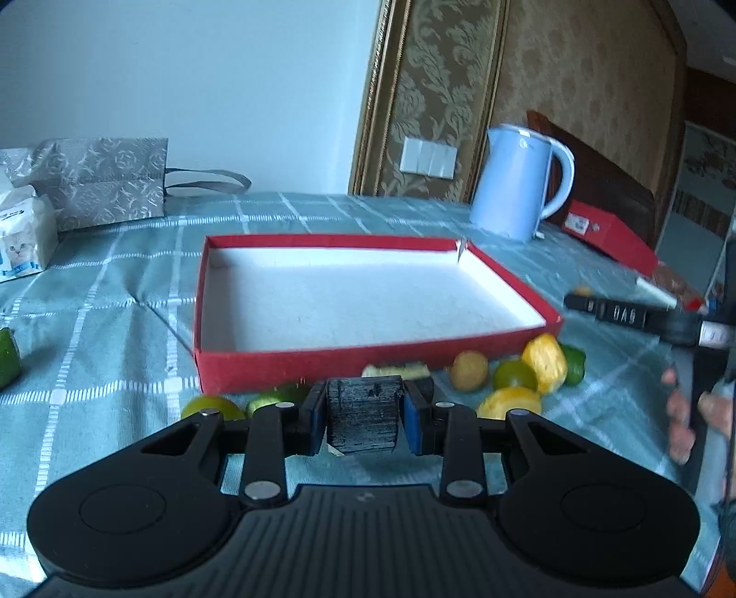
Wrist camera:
<question>Find which of the spot at <354, 324> and the spot at <408, 77> lies farther from the camera.</question>
<answer>the spot at <408, 77></answer>
<question>Find which of the spot at <300, 553> and the spot at <144, 140> lies farther from the camera.</question>
<answer>the spot at <144, 140></answer>
<question>Find which of the spot at <515, 380> and the spot at <401, 114> lies farther from the camera.</question>
<answer>the spot at <401, 114></answer>
<question>does the spot at <186, 338> exceed 0.45 metres in distance from the camera</question>
<answer>No.</answer>
